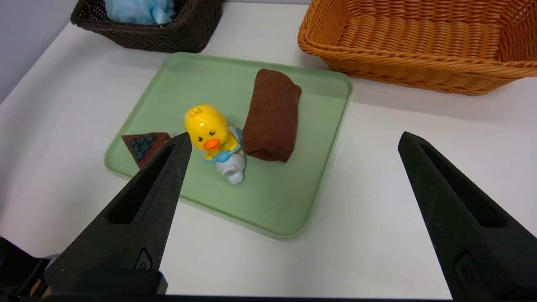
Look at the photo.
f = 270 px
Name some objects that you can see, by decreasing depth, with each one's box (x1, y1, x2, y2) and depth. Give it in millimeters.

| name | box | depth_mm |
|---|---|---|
| dark brown wicker basket | [70, 0, 222, 52] | 489 |
| blueberry cake slice | [122, 133, 170, 169] | 412 |
| orange wicker basket | [298, 0, 537, 95] | 396 |
| green tray | [104, 53, 352, 238] | 376 |
| brown rolled towel | [242, 69, 302, 162] | 353 |
| yellow duck toy | [185, 104, 245, 185] | 322 |

